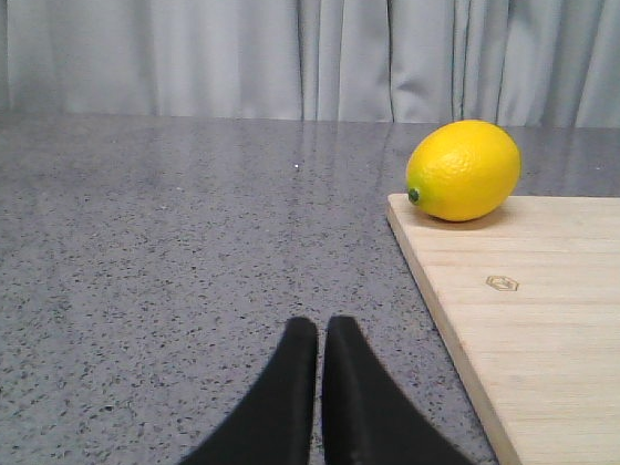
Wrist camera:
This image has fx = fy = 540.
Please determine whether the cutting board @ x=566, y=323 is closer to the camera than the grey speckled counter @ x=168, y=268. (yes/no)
yes
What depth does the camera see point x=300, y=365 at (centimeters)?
9.2
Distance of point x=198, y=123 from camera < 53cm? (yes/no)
no
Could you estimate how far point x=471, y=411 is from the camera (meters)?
0.240
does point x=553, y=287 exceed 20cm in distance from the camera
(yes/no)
yes
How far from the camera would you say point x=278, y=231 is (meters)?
0.402
